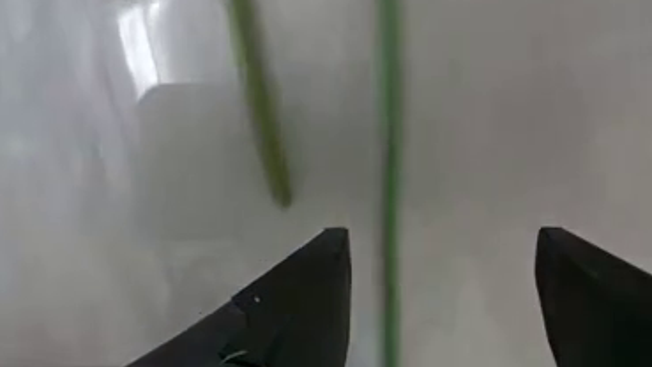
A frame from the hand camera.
the depth at the spot at (x=242, y=337), in inches? A rough figure will do.
=> 3 in
Length of the straight line joining the spot at (x=166, y=126) and the spot at (x=242, y=337), in inches? A rough figure will do.
=> 3 in
Tell me how far into the scene the spot at (x=2, y=364) sits, measured from the camera. Answer in inches. A rough figure will do.
=> 6 in
For this image, is the spot at (x=166, y=126) less than 2.8 in away from the camera? (Y/N)
=> N
Less than 8 in from the camera: is that where the spot at (x=41, y=90) is? (Y/N)
=> Y
Estimate how far the spot at (x=447, y=295) lies from the spot at (x=41, y=90) in the physical scene. Answer in inches. A rough figure will do.
=> 4 in
Give the depth of the spot at (x=629, y=94) relative to the camera. Answer in inches. A rough figure will do.
=> 5 in
From where this photo was taken, how far away is the spot at (x=447, y=295), in inches? A rough figure will do.
=> 5 in
